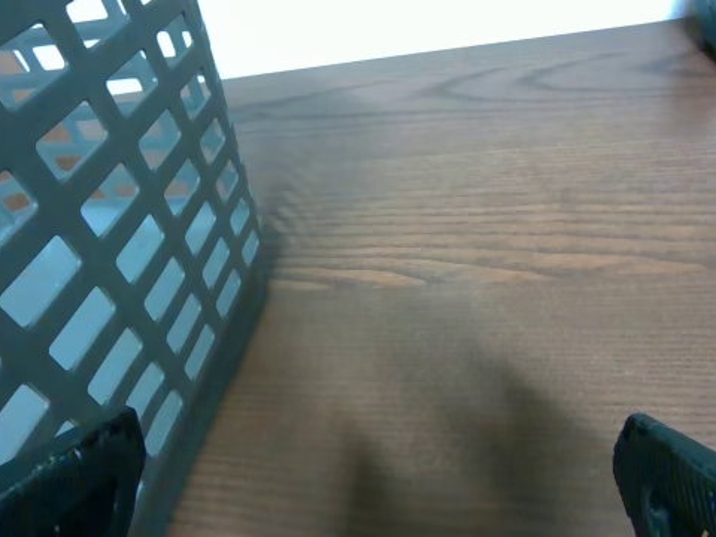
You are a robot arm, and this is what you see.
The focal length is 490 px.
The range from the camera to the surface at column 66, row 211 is 14.5 centimetres.
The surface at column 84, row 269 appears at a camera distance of 15.3 centimetres.
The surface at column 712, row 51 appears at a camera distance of 42.7 centimetres.
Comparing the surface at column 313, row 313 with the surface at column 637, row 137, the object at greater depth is the surface at column 637, row 137.
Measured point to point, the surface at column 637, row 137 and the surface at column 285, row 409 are 32.3 centimetres apart.
